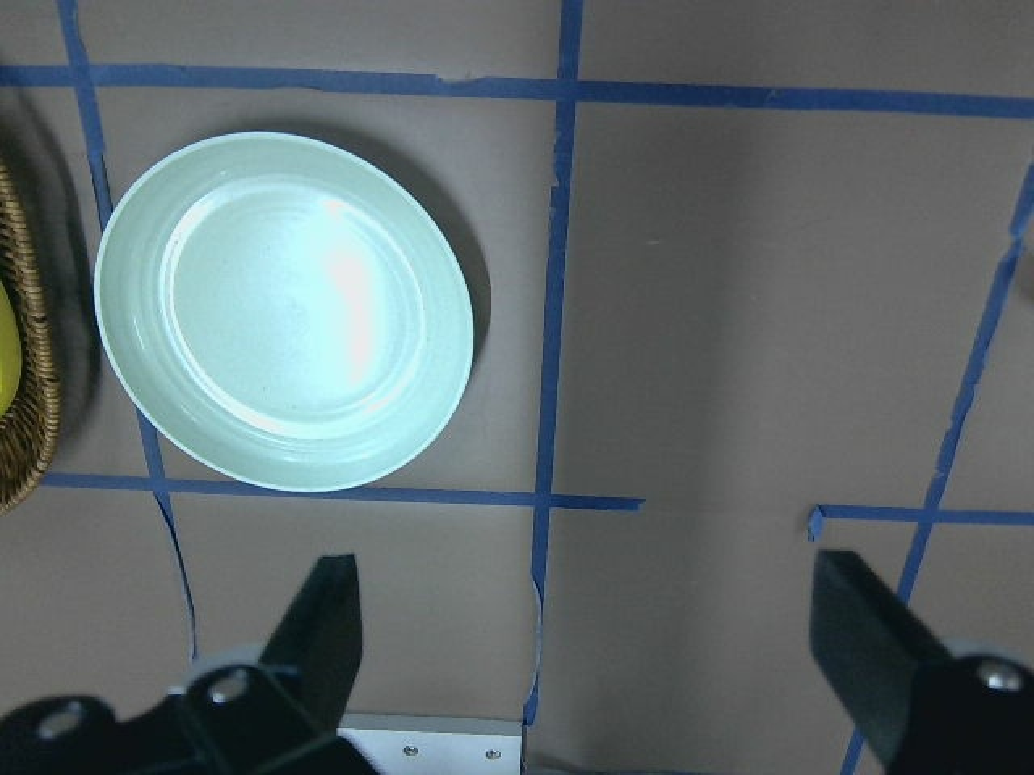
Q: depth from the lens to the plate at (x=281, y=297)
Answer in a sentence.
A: In this image, the depth of the plate at (x=281, y=297) is roughly 40.5 cm.
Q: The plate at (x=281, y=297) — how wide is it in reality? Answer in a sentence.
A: Side to side, the width of the plate at (x=281, y=297) is about 19.3 cm.
